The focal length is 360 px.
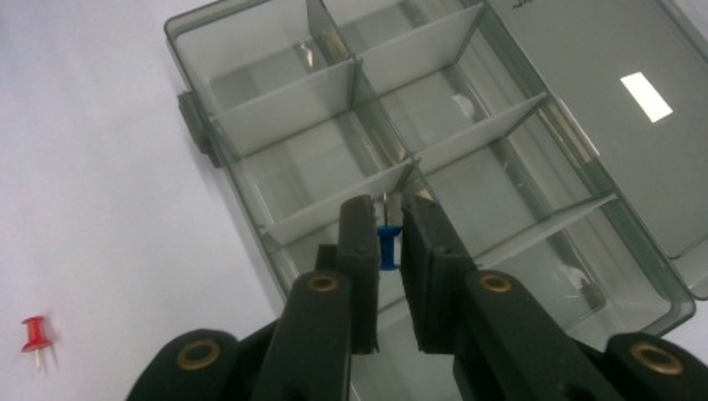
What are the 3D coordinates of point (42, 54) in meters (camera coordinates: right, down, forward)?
(-0.160, -0.075, 0.186)

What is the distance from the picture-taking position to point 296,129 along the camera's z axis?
176mm

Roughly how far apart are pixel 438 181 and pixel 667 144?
12.8 cm

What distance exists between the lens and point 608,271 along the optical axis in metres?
0.172

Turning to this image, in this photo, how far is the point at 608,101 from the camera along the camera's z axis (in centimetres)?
19.6

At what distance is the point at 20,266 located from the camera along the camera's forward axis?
162 mm

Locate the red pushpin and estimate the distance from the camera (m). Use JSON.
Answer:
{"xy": [34, 333], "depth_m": 0.152}

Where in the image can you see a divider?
(334, 208)

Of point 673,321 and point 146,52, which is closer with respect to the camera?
point 673,321

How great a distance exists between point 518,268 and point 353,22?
0.153m

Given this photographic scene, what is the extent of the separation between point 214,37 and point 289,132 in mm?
53

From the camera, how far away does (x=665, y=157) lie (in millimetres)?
190

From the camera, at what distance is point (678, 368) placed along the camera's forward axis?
50mm

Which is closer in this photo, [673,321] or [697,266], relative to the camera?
[673,321]

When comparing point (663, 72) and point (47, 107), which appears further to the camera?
point (663, 72)

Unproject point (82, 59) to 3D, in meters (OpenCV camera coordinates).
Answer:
(-0.140, -0.073, 0.186)

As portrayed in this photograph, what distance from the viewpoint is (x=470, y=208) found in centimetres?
17.6

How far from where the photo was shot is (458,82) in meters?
0.191

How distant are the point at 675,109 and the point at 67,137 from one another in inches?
12.48

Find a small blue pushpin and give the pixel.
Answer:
[386, 248]
